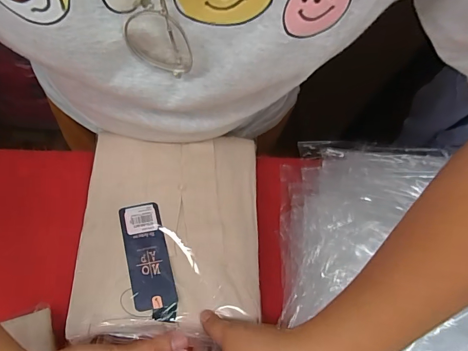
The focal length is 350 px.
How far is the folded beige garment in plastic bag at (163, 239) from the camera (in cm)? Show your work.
Edges: (136, 139), (136, 339)
Actual size ≈ 23.3 cm
Size in pixels = 339 - 139 = 200 px
Depth = focal length × actual size / size in pixels = 350 × 23.3 / 200 = 40.8 cm
